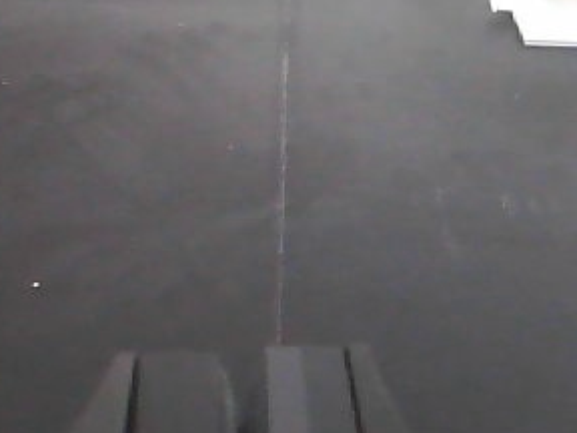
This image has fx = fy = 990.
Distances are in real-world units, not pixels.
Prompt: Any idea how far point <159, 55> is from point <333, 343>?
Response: ~24.4 cm

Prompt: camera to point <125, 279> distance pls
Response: ~37.6 cm

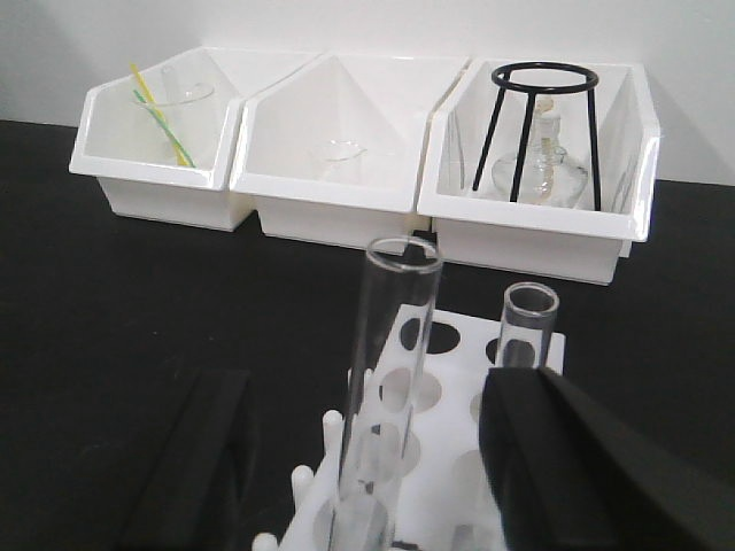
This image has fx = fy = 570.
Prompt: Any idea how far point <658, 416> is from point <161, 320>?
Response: ~32.3 cm

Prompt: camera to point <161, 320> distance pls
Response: ~40.6 cm

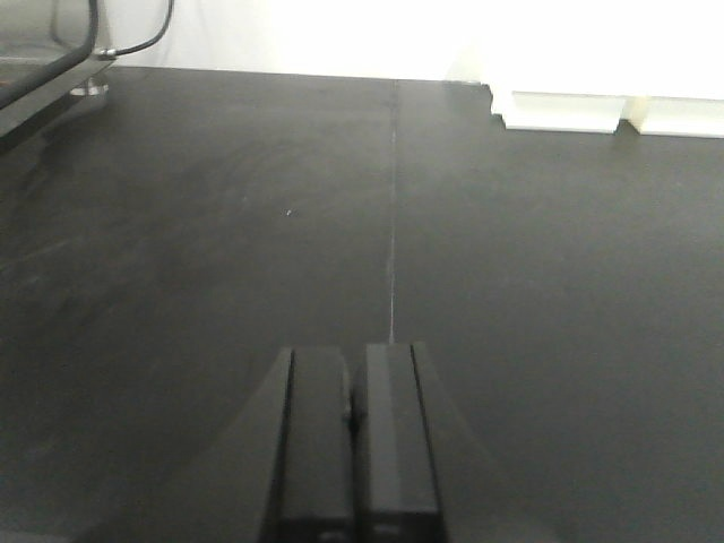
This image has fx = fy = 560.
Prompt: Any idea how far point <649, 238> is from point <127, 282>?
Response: ~41.4 cm

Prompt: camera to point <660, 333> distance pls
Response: ~36.6 cm

